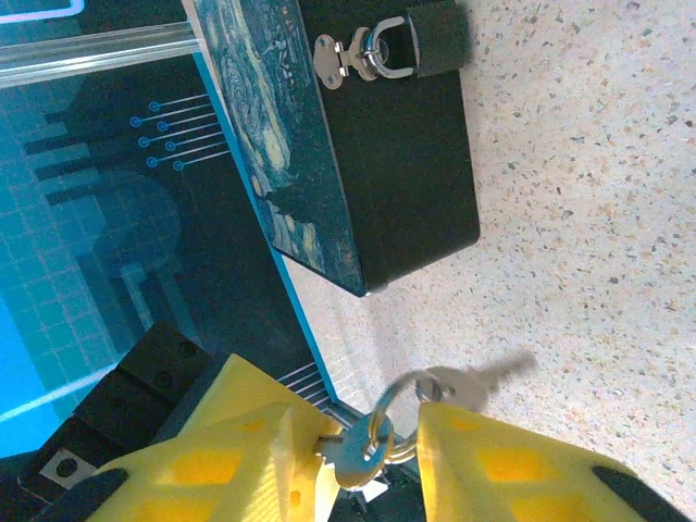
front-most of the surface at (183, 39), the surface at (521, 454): The surface at (521, 454).
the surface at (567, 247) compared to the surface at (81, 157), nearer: The surface at (567, 247).
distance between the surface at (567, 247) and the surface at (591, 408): 9.5 cm.
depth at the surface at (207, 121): 77.8 cm.
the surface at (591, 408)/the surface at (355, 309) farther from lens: The surface at (355, 309).
